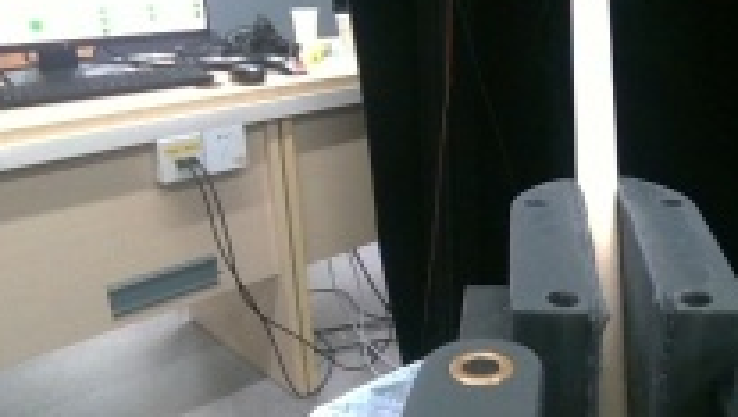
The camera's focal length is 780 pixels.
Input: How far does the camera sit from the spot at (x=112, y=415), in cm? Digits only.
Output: 187.5
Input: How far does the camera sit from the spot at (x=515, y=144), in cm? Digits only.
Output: 150.4
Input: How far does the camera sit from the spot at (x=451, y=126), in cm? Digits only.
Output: 145.3
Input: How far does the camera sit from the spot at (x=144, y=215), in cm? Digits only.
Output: 154.5
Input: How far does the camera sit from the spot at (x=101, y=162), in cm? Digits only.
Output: 147.5
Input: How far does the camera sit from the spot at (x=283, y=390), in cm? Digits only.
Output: 189.0
